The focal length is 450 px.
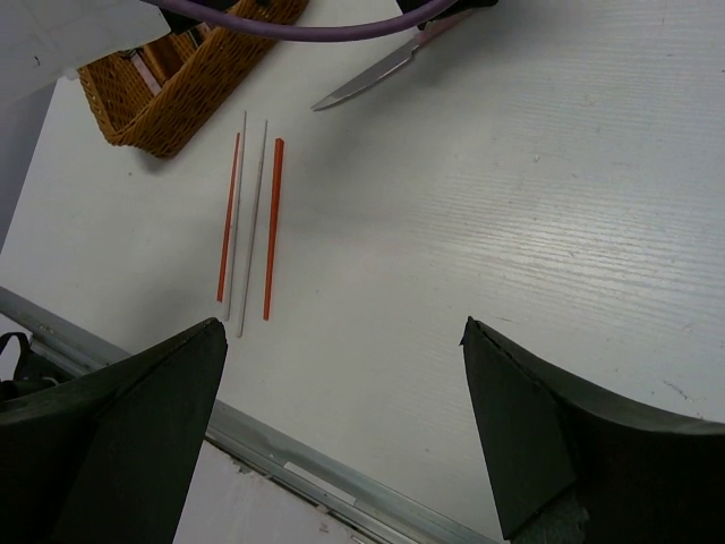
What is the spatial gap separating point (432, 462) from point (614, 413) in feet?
0.976

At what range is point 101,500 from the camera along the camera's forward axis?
0.079 m

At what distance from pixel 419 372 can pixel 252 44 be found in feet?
1.275

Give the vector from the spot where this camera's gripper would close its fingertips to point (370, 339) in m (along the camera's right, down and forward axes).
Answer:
(0.013, 0.036, 0.235)

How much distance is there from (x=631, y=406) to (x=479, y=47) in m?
0.385

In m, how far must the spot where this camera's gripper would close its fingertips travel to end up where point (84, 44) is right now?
0.229

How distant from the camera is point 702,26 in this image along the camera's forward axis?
313 mm

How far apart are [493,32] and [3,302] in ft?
2.484

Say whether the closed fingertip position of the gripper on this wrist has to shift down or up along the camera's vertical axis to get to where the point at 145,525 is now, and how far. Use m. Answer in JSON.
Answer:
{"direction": "down", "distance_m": 0.037}

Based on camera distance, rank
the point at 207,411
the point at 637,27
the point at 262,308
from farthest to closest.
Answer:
1. the point at 262,308
2. the point at 637,27
3. the point at 207,411

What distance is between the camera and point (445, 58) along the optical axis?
0.398 m

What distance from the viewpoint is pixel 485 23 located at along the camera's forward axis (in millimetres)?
387

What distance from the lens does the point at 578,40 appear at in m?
0.349

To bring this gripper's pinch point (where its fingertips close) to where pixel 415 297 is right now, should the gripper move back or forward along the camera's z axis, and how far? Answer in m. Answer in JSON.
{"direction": "forward", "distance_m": 0.224}

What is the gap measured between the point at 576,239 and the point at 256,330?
29.8 centimetres

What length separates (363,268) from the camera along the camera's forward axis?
1.310 feet

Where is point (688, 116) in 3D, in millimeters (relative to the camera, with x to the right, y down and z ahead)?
(228, -114, 307)

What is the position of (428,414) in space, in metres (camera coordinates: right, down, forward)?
(0.052, 0.107, 0.352)

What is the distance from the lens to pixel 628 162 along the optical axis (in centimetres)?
31.9

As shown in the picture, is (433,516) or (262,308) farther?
(262,308)

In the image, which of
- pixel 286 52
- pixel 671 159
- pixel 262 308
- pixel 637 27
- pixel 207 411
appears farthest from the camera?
pixel 286 52

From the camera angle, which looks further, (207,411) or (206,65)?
(206,65)

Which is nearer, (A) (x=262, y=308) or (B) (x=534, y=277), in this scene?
(B) (x=534, y=277)

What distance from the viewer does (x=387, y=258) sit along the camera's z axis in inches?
15.35

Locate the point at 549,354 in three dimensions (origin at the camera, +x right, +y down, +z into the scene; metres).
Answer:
(0.136, 0.055, 0.320)

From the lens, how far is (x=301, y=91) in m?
0.466

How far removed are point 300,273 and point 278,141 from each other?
145mm
